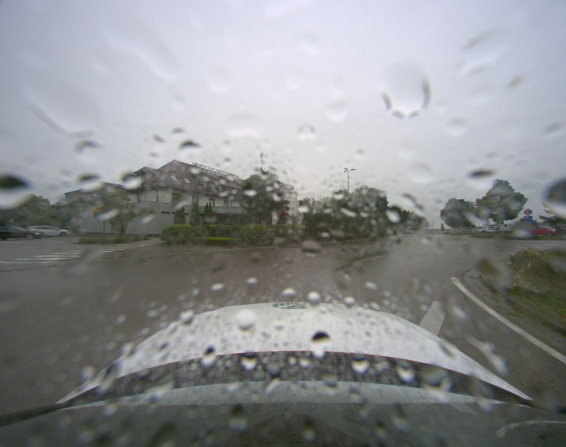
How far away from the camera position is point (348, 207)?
2773 cm

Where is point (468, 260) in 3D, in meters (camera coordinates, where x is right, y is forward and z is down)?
(6.95, 8.13, 1.46)

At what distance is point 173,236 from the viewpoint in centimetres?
1592

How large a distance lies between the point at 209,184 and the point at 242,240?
22697mm

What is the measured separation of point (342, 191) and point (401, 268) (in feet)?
75.9

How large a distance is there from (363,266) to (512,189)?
27.1 metres

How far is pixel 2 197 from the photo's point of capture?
76.1 meters

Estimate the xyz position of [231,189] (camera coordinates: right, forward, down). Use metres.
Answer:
(-10.48, 40.27, -6.13)

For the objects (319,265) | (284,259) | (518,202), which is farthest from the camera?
(518,202)

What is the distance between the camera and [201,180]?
112 feet

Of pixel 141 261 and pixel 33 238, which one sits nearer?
pixel 141 261

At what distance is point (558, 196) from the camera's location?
178 ft

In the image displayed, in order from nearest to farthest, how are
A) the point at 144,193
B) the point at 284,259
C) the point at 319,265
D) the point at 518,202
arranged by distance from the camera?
the point at 319,265
the point at 284,259
the point at 518,202
the point at 144,193

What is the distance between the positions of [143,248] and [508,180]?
117 ft

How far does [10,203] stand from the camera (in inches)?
2951

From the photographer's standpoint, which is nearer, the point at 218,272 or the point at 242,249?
the point at 218,272

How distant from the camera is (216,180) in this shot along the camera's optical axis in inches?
1531

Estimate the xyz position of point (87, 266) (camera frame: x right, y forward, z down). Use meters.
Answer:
(-7.46, 7.92, 1.63)

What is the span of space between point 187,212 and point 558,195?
88.0m

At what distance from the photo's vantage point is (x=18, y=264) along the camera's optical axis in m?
8.06

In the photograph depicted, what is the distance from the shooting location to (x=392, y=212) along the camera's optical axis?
50235 millimetres

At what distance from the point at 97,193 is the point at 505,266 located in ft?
216

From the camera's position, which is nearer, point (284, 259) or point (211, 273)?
point (211, 273)
